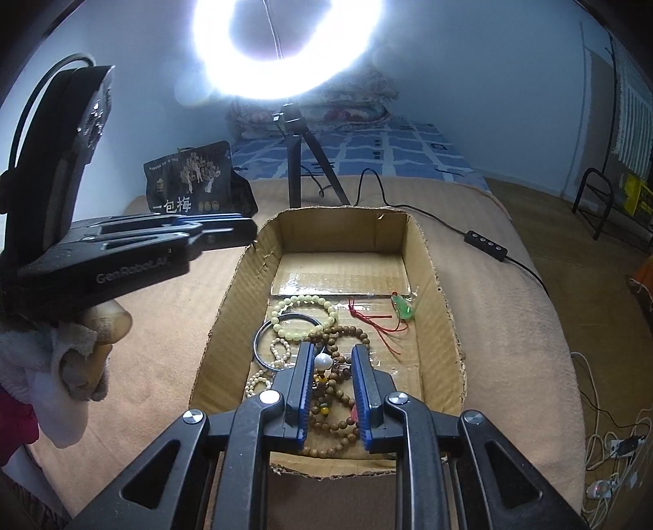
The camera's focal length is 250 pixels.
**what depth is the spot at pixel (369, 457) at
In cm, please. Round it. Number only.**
15

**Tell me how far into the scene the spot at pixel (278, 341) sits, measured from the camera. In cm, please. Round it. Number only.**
23

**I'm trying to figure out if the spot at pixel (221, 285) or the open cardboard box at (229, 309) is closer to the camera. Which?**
open cardboard box at (229, 309)

